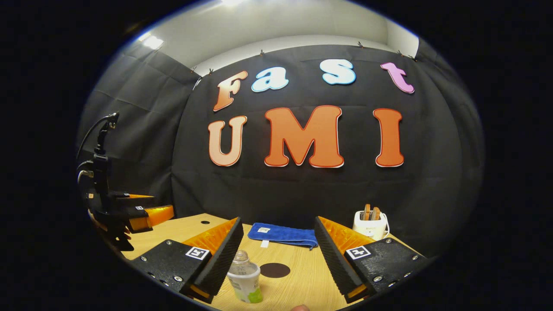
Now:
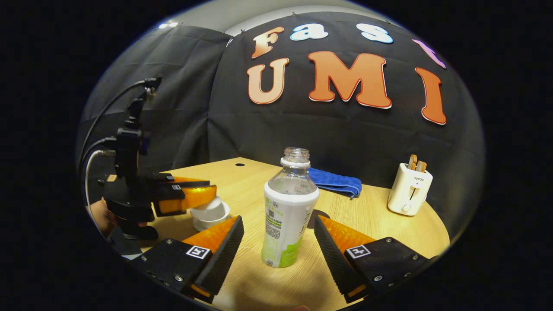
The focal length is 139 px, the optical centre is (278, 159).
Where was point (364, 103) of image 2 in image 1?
[317, 165]
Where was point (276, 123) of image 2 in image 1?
[235, 185]
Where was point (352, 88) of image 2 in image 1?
[305, 150]
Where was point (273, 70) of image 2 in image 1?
[232, 129]
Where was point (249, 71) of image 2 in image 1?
[209, 126]
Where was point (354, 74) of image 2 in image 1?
[308, 134]
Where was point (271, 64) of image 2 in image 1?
[230, 121]
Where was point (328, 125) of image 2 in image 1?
[283, 188]
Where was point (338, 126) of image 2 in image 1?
[293, 188]
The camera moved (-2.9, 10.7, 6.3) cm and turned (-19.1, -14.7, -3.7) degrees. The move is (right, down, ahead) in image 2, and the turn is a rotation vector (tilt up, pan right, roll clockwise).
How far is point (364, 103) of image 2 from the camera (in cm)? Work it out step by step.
Match in image 1: (317, 165)
Lens distortion: too large to triangulate
Estimated depth ≈ 42.7 cm
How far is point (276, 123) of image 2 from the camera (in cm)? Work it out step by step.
Match in image 1: (235, 185)
Lens distortion: too large to triangulate
Estimated depth ≈ 66.1 cm
